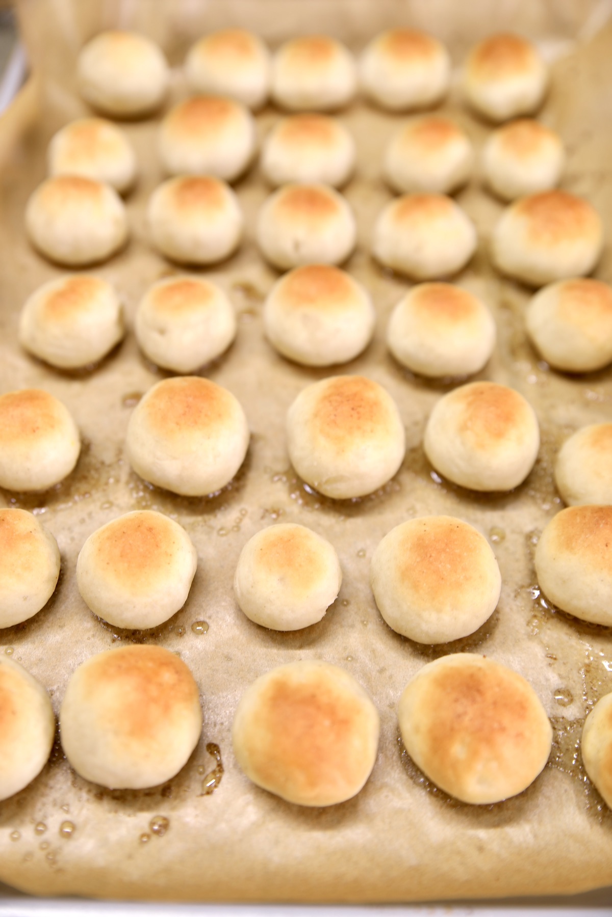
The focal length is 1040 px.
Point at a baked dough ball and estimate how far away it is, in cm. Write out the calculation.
Position in the image: (475, 728)
Edges: (416, 675), (534, 779)
Size in pixels = √((534 − 416)² + (779 − 675)²) = 157 px
Physical size ≈ 4.4 cm
Distance from the camera = focal length × physical size / size in pixels = 1040 × 4.4 / 157 = 29.1 cm
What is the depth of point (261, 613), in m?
0.320
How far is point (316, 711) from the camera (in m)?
0.290
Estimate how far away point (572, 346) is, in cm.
38.4
